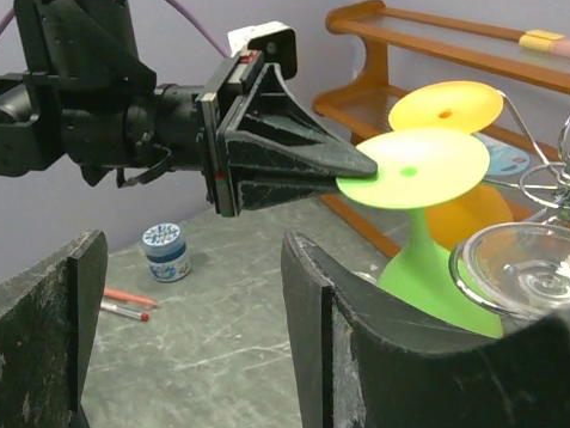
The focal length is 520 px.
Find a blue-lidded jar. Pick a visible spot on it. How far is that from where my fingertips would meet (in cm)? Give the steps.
Where the fingertips would meet: pixel (193, 243), depth ~ 14.9 cm
Blue-lidded jar: pixel (164, 243), depth ~ 78.4 cm
Ahead = object depth - fingertip depth = 78.4 - 14.9 = 63.5 cm
Right of the fingertips ~ -6.9 cm
Down from the fingertips ~ 7.9 cm
Straight-line distance = sqrt(ahead**2 + right**2 + down**2) = sqrt(63.5**2 + (-6.9)**2 + 7.9**2) = 64.4 cm
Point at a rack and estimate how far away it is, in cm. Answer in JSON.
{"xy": [470, 43], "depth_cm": 63.3}
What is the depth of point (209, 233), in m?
0.902
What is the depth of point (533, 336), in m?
0.038
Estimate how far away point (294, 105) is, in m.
0.318
